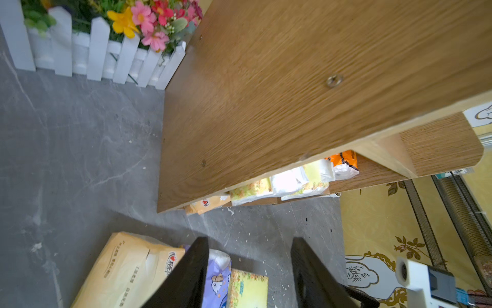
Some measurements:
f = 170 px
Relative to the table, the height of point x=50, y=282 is 0.0 centimetres.
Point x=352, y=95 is 32.2 centimetres above the table.
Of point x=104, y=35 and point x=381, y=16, point x=104, y=35 is lower.
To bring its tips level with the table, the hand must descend 25.6 centimetres.
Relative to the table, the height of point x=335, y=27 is 32.5 centimetres.
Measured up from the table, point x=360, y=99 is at 32.4 centimetres.
